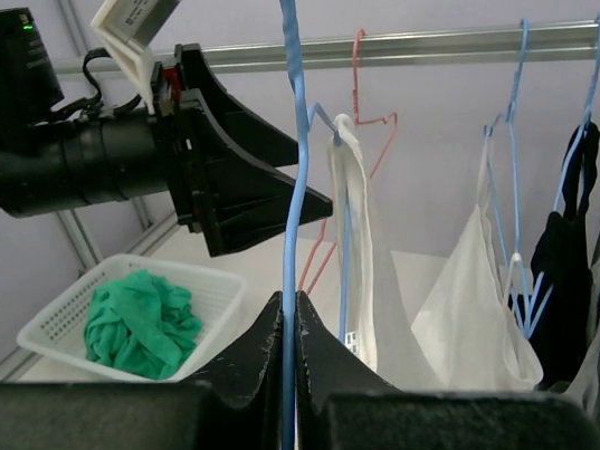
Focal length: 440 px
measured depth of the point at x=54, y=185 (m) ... 0.262
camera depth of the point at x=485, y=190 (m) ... 0.609
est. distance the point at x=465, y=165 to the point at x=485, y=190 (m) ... 0.227
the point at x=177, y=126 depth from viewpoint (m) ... 0.231
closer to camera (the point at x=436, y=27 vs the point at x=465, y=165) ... point at x=436, y=27
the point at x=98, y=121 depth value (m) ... 0.265
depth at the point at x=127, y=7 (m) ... 0.220
